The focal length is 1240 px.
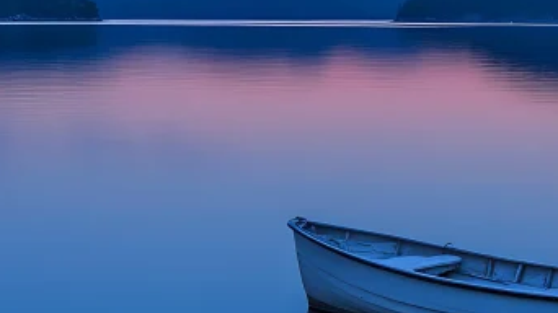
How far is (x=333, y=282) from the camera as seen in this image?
1989 cm

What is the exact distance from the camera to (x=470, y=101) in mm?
66034

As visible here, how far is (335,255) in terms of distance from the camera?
64.2 feet

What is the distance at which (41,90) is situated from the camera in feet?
234

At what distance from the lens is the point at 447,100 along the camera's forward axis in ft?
221

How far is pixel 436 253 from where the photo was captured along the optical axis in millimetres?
20708

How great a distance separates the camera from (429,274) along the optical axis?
18.8 meters

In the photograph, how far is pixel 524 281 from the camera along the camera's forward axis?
63.0ft

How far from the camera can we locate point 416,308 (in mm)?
18676
